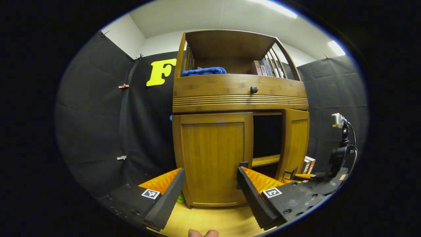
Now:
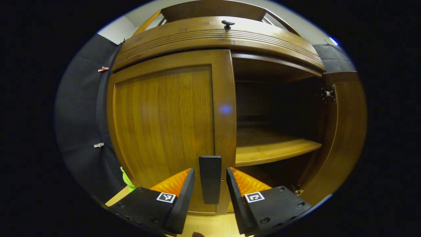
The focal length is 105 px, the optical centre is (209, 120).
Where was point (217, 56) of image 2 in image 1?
[247, 117]
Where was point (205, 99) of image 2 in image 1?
[240, 139]
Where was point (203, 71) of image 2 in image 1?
[240, 125]
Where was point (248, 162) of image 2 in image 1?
[257, 166]
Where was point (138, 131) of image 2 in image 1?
[202, 154]
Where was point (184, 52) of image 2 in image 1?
[230, 114]
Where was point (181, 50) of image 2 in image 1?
[228, 111]
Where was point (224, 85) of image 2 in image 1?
[249, 133]
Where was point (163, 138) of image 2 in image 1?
[218, 157]
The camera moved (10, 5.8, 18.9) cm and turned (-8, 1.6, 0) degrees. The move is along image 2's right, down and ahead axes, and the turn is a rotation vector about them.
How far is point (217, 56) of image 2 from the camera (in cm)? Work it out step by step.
Same point in image 1: (247, 117)
Lens distortion: too large to triangulate
Depth: about 13.7 cm
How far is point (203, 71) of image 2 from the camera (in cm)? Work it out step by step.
Same point in image 1: (240, 125)
Lens distortion: too large to triangulate
Depth: about 14.4 cm
